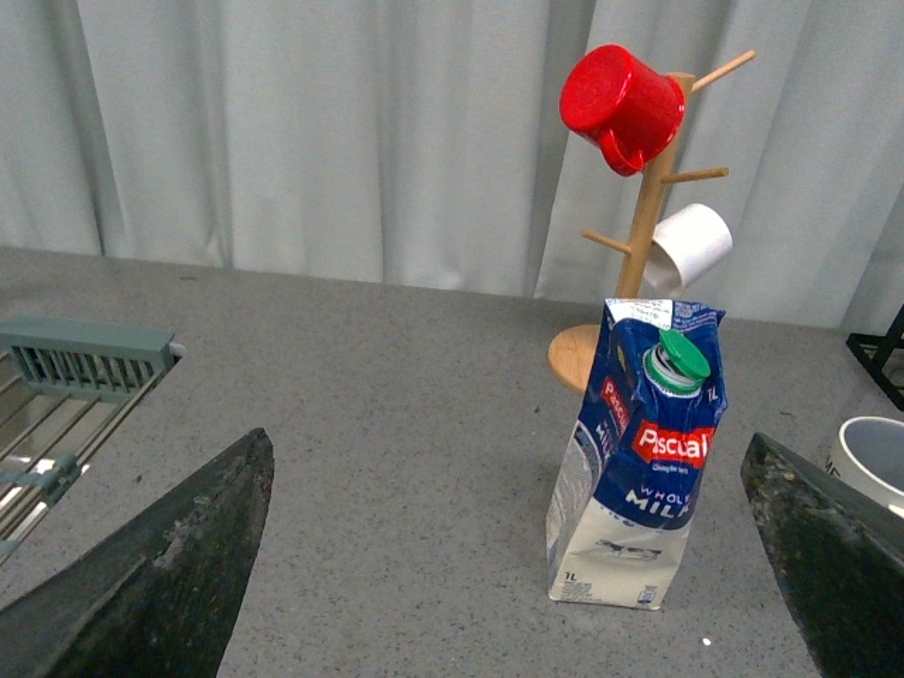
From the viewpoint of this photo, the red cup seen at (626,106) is 15.7in away.
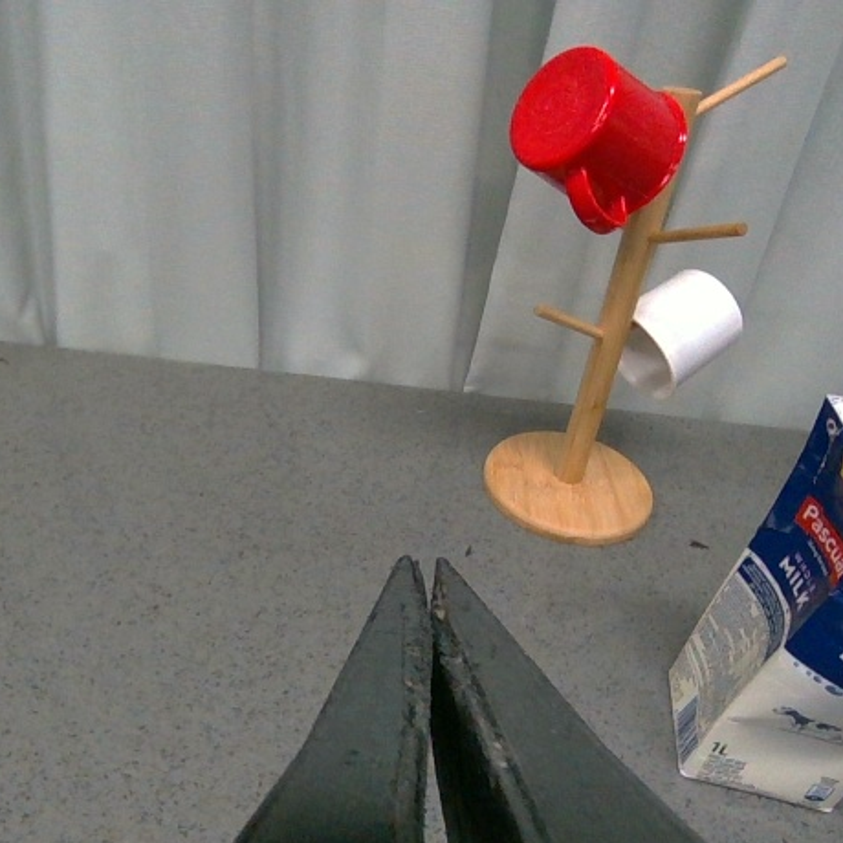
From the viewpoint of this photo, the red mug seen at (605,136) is 14.4in away.
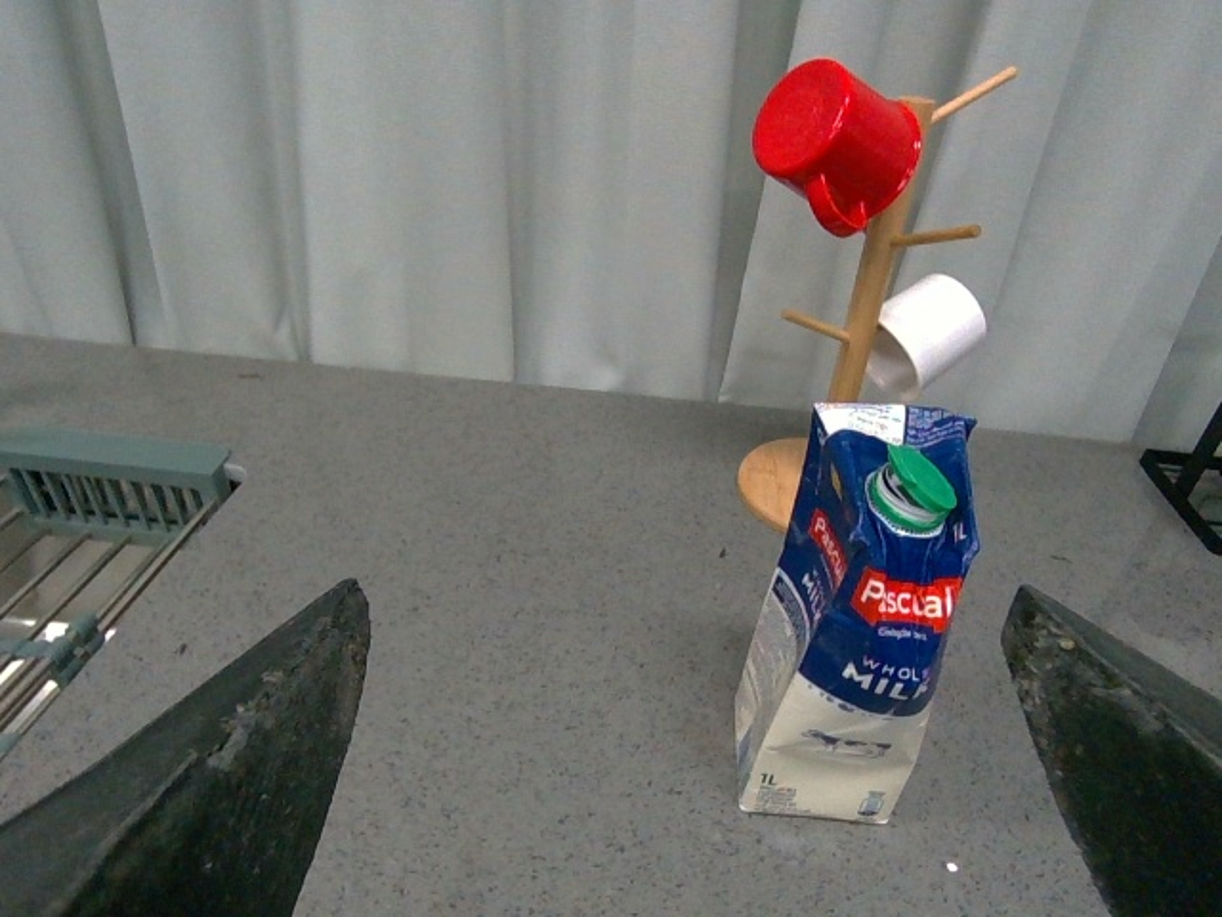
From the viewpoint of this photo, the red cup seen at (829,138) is 15.5in away.
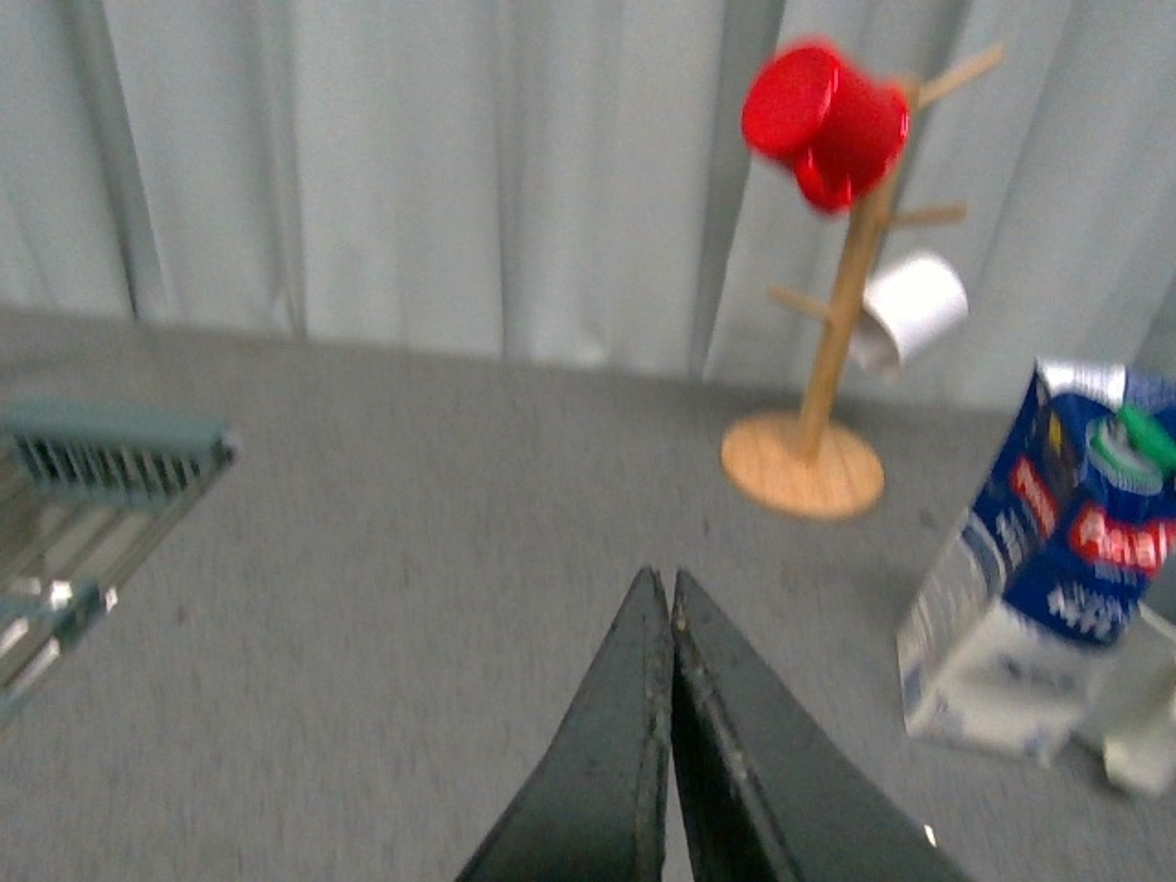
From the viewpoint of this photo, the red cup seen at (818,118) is 15.1in away.
